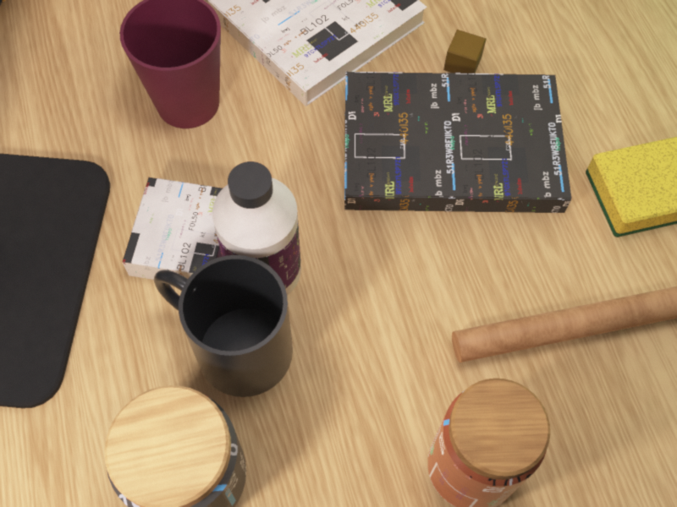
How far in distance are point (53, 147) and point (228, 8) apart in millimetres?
206

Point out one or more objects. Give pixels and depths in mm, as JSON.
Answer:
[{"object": "box", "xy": [173, 229], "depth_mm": 678}, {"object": "mug", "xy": [233, 320], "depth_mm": 668}]

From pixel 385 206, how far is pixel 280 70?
0.164 meters

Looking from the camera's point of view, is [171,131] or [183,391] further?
[171,131]

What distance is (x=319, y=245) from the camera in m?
0.704

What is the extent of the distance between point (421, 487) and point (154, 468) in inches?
7.91

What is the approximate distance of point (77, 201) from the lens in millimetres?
708

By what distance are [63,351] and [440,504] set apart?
0.308 metres

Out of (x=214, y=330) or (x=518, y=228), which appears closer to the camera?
(x=214, y=330)

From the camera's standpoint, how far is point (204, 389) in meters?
0.647

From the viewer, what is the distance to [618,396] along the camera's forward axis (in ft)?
2.127

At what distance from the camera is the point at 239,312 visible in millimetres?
672

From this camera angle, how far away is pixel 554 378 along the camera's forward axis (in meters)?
0.654

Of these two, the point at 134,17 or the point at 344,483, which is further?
the point at 134,17

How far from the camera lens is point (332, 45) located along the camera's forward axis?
30.34 inches

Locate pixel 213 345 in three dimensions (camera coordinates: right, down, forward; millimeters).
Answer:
(-98, 72, 659)

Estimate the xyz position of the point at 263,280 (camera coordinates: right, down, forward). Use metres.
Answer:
(-0.055, 0.019, 0.611)

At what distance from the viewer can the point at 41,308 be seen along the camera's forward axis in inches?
26.17
